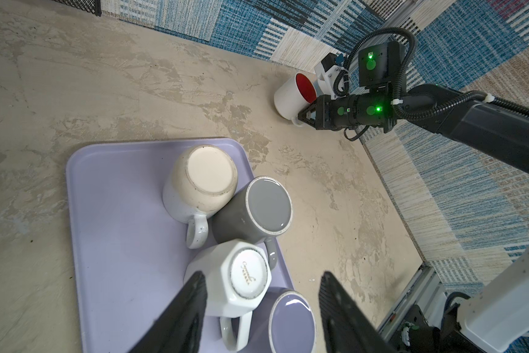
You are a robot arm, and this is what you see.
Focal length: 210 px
- To line up with the white mug @ x=202, y=181, should the gripper slide right or left?
- Left.
- To put the white mug @ x=202, y=181 at the lilac tray @ x=132, y=254, which way in the frame must it move? Answer with up or down.
- Down.
- From the camera's view, is the lilac tray @ x=132, y=254 to the left of my hand?
- Yes.
- Would the fingertips overshoot the level of the white mug @ x=202, y=181 were the gripper moved 39 cm forward along its axis?
- Yes.
